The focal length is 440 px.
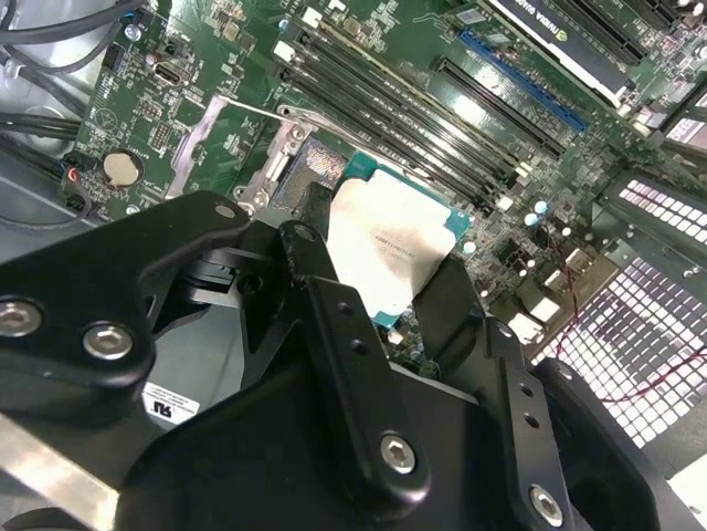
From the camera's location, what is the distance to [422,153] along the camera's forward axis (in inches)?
10.24

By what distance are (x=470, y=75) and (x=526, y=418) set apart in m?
0.21

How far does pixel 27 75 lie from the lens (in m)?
0.25

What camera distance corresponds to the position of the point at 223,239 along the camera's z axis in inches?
3.89

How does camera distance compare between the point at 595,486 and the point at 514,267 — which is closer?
the point at 595,486

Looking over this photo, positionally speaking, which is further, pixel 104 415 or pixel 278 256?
pixel 278 256

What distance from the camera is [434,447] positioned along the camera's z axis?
2.99 inches

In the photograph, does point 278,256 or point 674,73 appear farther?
point 674,73

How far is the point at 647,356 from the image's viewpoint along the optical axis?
216 mm

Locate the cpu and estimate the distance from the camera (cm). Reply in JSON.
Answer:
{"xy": [389, 250], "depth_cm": 14.5}

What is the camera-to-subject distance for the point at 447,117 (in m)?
0.25

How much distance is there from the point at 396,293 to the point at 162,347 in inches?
5.49

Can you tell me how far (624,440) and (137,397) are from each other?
3.86 inches

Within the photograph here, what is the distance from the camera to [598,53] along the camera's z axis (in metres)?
0.17

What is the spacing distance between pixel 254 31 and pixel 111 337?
0.22 m

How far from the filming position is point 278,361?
9.2 cm

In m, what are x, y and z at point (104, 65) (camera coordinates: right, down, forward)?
(-0.136, -0.108, 0.238)

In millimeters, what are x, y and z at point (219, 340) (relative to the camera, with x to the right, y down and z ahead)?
(-78, 45, 256)
